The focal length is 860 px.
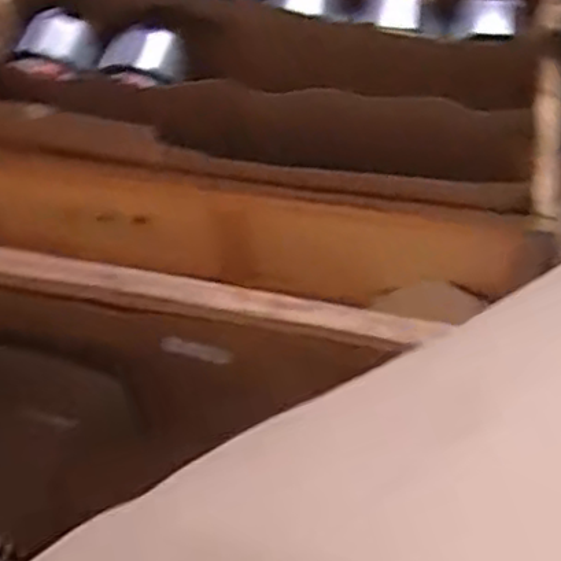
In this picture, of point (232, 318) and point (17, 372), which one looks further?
point (17, 372)

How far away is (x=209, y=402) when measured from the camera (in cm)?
118.4

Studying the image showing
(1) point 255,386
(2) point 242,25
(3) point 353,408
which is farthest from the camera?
(2) point 242,25

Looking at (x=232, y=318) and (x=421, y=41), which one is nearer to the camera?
(x=232, y=318)

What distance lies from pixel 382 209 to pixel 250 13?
389mm

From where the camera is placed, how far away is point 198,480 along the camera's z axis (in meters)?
0.636

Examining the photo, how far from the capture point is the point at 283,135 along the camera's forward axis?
1.228m

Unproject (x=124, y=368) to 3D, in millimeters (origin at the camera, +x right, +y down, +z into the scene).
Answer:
(-206, 112, 1178)

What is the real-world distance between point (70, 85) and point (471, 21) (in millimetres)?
669

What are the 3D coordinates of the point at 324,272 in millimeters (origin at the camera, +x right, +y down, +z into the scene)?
(70, -15, 1372)

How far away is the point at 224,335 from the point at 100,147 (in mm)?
333

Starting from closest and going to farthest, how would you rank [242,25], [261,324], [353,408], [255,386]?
[353,408] < [261,324] < [255,386] < [242,25]

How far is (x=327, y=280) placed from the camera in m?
1.388

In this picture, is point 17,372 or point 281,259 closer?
point 17,372

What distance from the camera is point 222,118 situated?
1.219 m

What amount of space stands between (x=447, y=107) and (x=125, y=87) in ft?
1.557

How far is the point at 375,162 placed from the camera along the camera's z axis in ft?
3.978

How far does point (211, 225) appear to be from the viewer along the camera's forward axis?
131.0cm

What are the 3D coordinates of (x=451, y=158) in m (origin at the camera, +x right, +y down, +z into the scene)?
(0.233, -0.166, 1.152)

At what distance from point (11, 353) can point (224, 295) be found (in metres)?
0.366

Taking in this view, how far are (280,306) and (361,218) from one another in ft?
1.093

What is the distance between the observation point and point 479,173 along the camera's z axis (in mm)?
1137

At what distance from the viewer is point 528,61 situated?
4.037 ft
